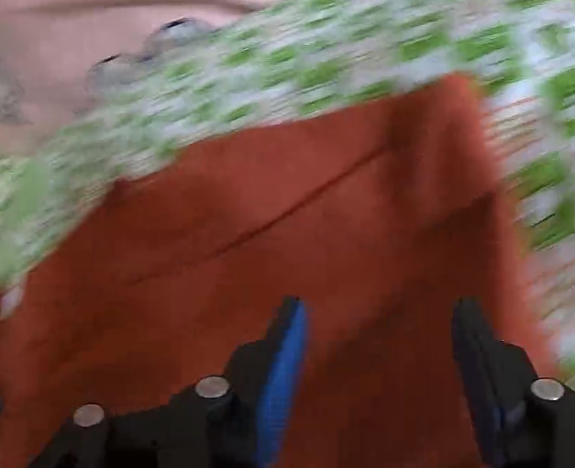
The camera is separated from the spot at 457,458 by 0.119 metres.
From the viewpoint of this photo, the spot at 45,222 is 0.457 metres away.
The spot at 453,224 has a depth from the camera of 0.175 metres.
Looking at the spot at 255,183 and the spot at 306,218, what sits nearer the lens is the spot at 306,218.
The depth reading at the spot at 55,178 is 0.507 metres.
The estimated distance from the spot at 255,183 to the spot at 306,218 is 0.053 metres.
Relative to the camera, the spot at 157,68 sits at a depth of 0.461 metres.
